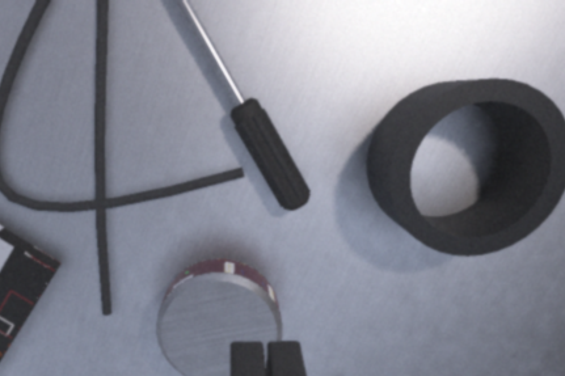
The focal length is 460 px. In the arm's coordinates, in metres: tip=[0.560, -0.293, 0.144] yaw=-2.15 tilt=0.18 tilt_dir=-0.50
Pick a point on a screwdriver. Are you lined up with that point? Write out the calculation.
Screwdriver: at (253, 126)
Going straight down, the gripper lands at: (248, 205)
Error right in the image ≈ 0.003 m
Error up in the image ≈ 0.054 m
Image right, in the arm's axes = (cos(yaw), sin(yaw)) = (cos(-2.15), sin(-2.15)) = (-0.547, -0.837)
Image up, in the arm's axes = (-sin(yaw), cos(yaw)) = (0.837, -0.547)
Move = error right × image right + error up × image up = 0.003 × (-0.547, -0.837) + 0.054 × (0.837, -0.547) = (0.044, -0.032) m
Target = tip + move = (0.560, -0.293) + (0.044, -0.032) = (0.604, -0.325) m
Distance to move = √(0.044² + (-0.032)²) = 0.054 m
Lined up (within 0.02 m)? 0.054 ≥ 0.02, so no
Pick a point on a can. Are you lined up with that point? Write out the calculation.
Can: at (215, 317)
Going straight down, the gripper lands at: (248, 205)
Error right in the image ≈ -0.022 m
Error up in the image ≈ -0.067 m
Image right, in the arm's axes = (cos(yaw), sin(yaw)) = (cos(-2.15), sin(-2.15)) = (-0.547, -0.837)
Image up, in the arm's axes = (-sin(yaw), cos(yaw)) = (0.837, -0.547)
Move = error right × image right + error up × image up = -0.022 × (-0.547, -0.837) + (-0.067) × (0.837, -0.547) = (-0.044, 0.055) m
Target = tip + move = (0.560, -0.293) + (-0.044, 0.055) = (0.516, -0.238) m
Distance to move = √((-0.044)² + 0.055²) = 0.070 m
Lined up (within 0.02 m)? 0.070 ≥ 0.02, so no
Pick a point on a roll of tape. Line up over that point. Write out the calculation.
Roll of tape: at (514, 184)
Going straight down, the gripper lands at: (248, 205)
Error right in the image ≈ 0.163 m
Error up in the image ≈ 0.017 m
Image right, in the arm's axes = (cos(yaw), sin(yaw)) = (cos(-2.15), sin(-2.15)) = (-0.547, -0.837)
Image up, in the arm's axes = (-sin(yaw), cos(yaw)) = (0.837, -0.547)
Move = error right × image right + error up × image up = 0.163 × (-0.547, -0.837) + 0.017 × (0.837, -0.547) = (-0.075, -0.146) m
Target = tip + move = (0.560, -0.293) + (-0.075, -0.146) = (0.485, -0.439) m
Distance to move = √((-0.075)² + (-0.146)²) = 0.164 m
Lined up already (within 0.02 m)? 0.164 ≥ 0.02, so no
